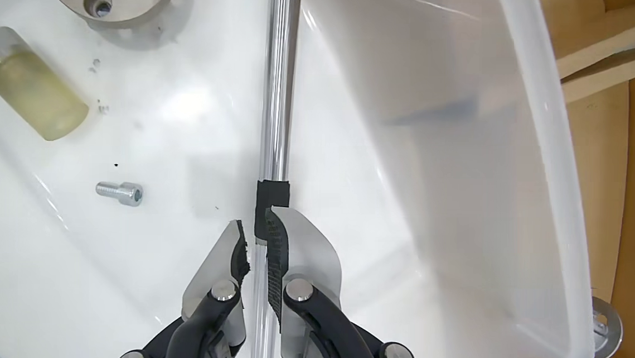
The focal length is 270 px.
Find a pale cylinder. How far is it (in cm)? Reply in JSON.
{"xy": [30, 86], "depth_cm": 11.6}
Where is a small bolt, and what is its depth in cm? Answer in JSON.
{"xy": [121, 192], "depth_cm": 14.5}
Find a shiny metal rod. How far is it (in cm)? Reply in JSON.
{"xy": [281, 71], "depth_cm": 14.0}
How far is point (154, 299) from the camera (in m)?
0.167
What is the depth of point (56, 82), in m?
0.123
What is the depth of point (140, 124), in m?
0.142
